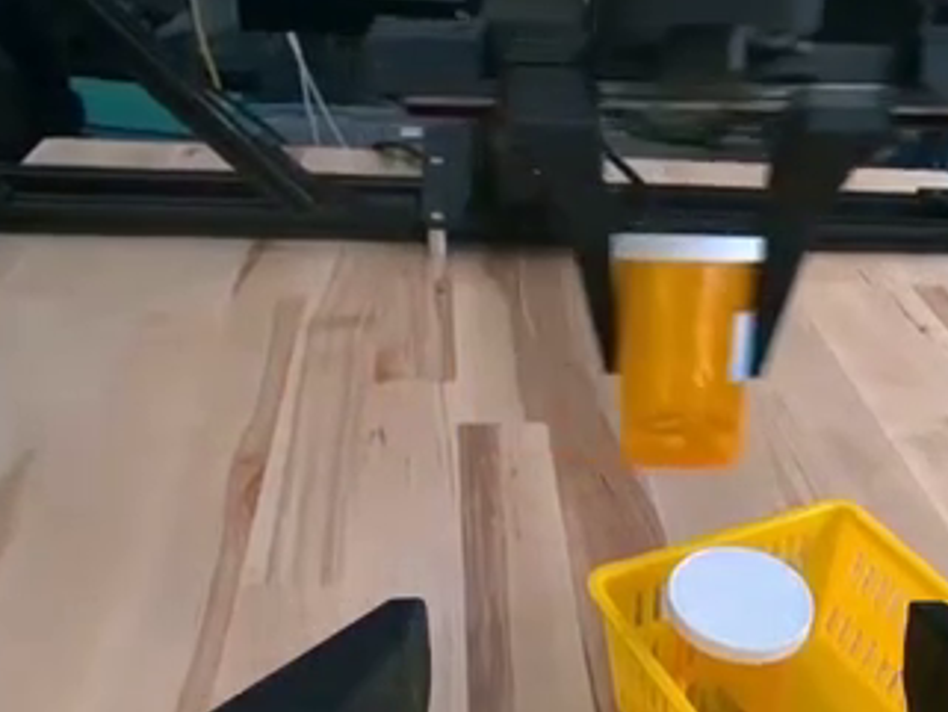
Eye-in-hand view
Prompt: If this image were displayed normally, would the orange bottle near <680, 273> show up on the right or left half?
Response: Right.

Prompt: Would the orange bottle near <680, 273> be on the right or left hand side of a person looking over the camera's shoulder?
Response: Right.

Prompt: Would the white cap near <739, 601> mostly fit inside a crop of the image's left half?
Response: No.

